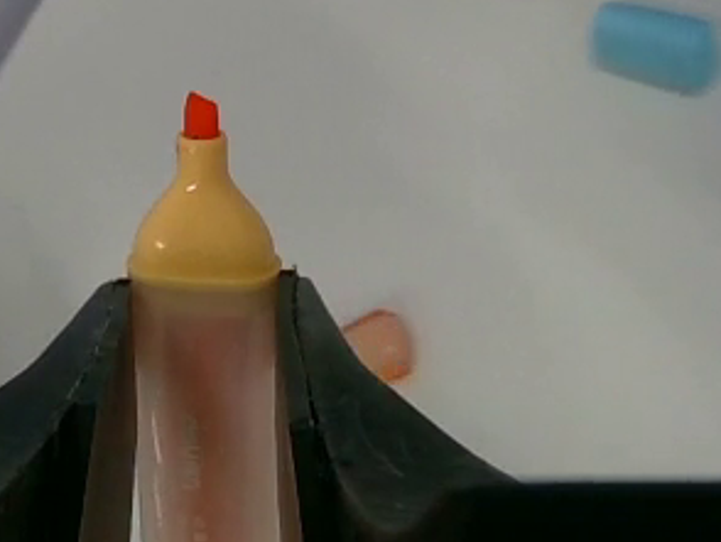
From the camera's viewpoint, is the spot at pixel (153, 508) closer in than the spot at pixel (624, 271)? Answer in JSON.
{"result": true}
From the camera's viewpoint, is the spot at pixel (609, 23) closer in than the spot at pixel (317, 307)? Answer in JSON.
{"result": false}
From the camera's viewpoint, is the spot at pixel (329, 450) closer in than the spot at pixel (702, 236)? Answer in JSON.
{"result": true}
